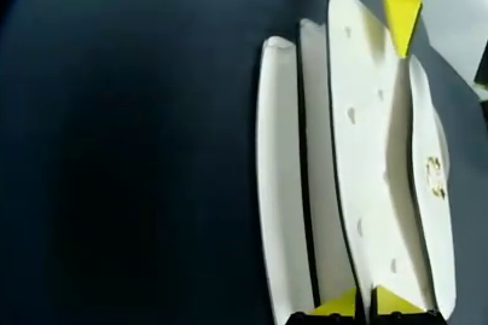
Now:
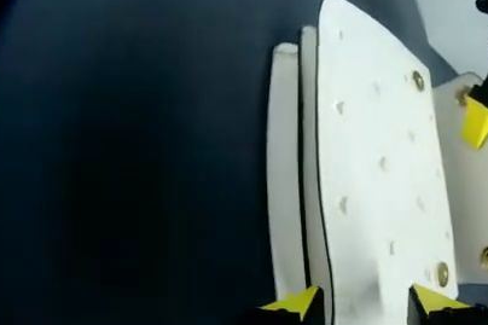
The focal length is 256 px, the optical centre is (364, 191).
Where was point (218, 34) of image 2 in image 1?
[209, 30]
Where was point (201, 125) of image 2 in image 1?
[190, 123]
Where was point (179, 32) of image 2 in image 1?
[169, 28]
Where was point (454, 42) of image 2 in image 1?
[453, 40]
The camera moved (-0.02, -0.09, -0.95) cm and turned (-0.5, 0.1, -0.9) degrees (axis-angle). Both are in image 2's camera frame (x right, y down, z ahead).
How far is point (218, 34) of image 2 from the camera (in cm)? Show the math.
In image 1: (209, 30)
Lens distortion: too large to triangulate
Depth by eye ≈ 11.9 cm
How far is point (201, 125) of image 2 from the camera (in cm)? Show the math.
In image 1: (190, 123)
Lens distortion: too large to triangulate
Depth by eye ≈ 11.2 cm
